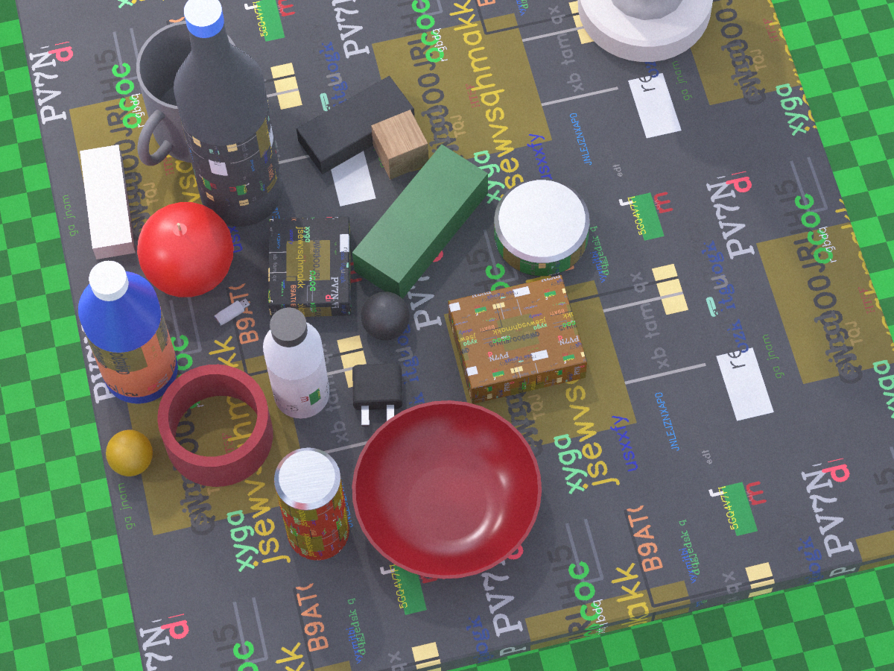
The distance from the camera to the box at x=310, y=265 is 1.98 m.
The distance from the camera to the charger at x=377, y=388 is 1.93 m.
The distance from the camera to the block at x=420, y=222 is 1.98 m.
The distance from the camera to the surface at x=19, y=208 is 2.73 m.
The distance from the camera to the surface at x=463, y=370 is 1.95 m.
The distance from the camera to the surface at x=373, y=374 is 1.94 m.
Seen from the camera, the surface at x=384, y=264 lies at a depth of 1.96 m.
The depth of the surface at x=377, y=338 is 1.96 m.
